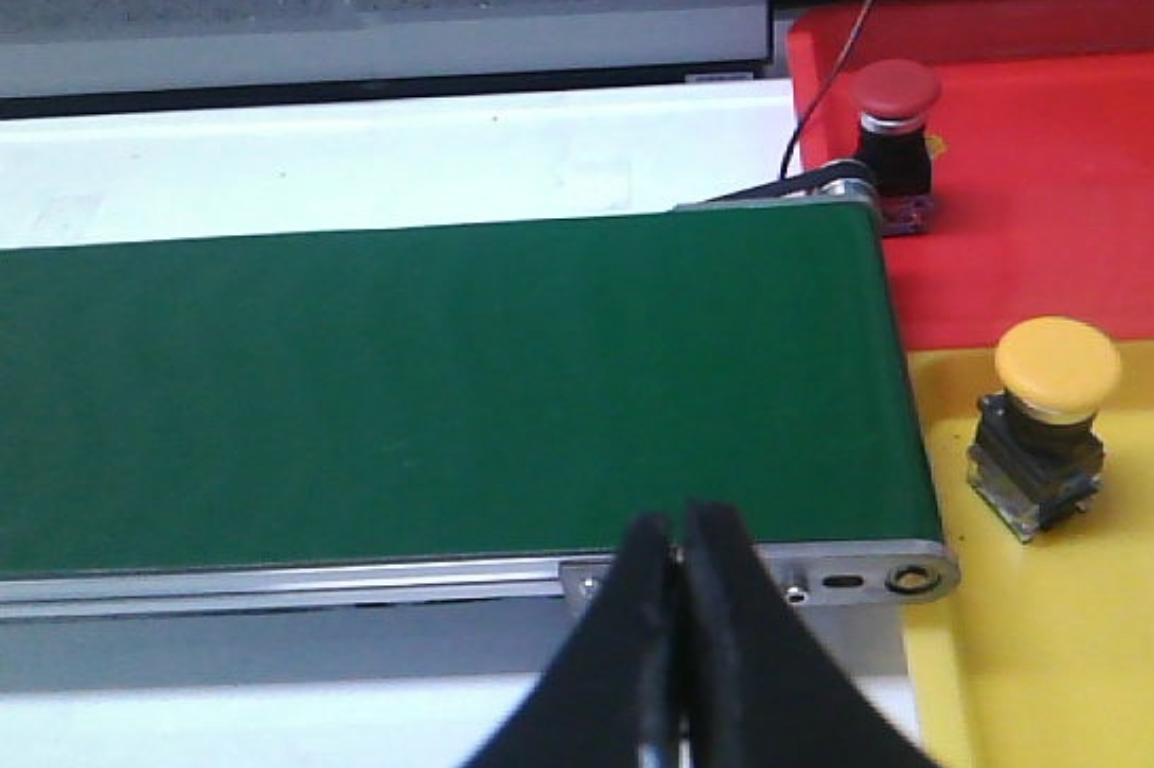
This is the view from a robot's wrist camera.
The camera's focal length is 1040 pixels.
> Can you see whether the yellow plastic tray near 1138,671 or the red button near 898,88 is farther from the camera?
The red button, by depth.
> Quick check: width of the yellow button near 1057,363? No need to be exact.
Just about 4 cm.
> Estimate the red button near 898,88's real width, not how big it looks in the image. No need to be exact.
4 cm, roughly.
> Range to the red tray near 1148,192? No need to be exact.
49 cm, roughly.
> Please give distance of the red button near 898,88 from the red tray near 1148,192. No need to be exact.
My estimate is 15 cm.
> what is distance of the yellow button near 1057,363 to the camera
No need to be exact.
Roughly 33 cm from the viewpoint.
